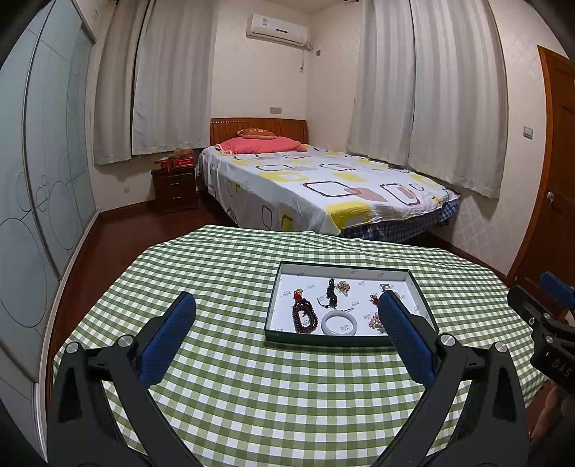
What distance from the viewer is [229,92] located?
222.3 cm

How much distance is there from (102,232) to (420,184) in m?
2.85

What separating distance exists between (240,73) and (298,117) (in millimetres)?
1052

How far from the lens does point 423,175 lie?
1.66m

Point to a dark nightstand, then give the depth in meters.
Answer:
(174, 188), 2.002 meters

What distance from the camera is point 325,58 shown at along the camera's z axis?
2.25 m

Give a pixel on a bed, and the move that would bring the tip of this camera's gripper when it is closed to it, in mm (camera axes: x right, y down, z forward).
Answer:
(316, 186), offset (131, -240, 866)

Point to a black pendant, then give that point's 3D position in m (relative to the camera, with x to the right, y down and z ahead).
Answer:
(331,291), at (0.095, 0.131, 0.466)

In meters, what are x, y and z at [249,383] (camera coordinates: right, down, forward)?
(-0.058, 0.232, 0.277)

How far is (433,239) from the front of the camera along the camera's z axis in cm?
168.0

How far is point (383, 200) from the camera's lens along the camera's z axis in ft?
3.15

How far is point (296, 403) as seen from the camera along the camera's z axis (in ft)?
0.82

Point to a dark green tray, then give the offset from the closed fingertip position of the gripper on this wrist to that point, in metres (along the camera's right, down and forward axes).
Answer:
[325,340], offset (0.064, 0.146, 0.205)

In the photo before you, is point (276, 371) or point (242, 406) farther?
point (276, 371)

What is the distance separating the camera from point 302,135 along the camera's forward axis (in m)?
2.91

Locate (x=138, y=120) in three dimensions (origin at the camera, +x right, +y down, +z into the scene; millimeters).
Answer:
(-1518, -1130, 1666)

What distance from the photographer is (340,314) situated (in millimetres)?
411

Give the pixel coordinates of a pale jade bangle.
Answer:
(339, 323)

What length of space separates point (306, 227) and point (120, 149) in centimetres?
216.1

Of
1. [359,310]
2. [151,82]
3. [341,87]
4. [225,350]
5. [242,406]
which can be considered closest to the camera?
[242,406]

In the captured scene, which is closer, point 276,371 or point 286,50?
point 276,371

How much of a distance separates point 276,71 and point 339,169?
6.512 ft
